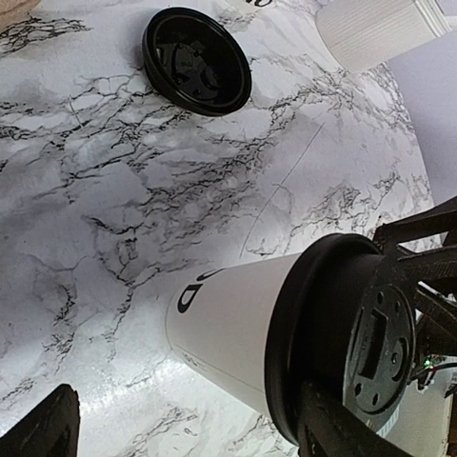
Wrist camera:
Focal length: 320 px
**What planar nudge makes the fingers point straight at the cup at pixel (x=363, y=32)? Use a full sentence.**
Lining up the fingers on the cup at pixel (x=363, y=32) means moving them 21.1cm to the right and 18.5cm up.

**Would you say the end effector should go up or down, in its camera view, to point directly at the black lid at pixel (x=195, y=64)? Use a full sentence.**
Judging by the wrist camera, the tool tip reaches alignment with the black lid at pixel (x=195, y=64) by moving up.

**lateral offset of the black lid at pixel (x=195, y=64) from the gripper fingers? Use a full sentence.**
To be in line with the black lid at pixel (x=195, y=64), the fingertips should slide 0.7cm to the right.

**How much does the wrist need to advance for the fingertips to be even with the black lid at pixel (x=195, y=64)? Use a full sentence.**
The black lid at pixel (x=195, y=64) lies ahead of the gripper tips, along the gripper axis, by 19.0cm.

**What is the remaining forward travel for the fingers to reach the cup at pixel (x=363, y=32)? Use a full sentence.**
The forward distance from the fingertips along the approach axis to the cup at pixel (x=363, y=32) is 30.2cm.

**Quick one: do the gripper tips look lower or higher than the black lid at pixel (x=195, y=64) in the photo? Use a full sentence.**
The gripper tips are lower in the photo.

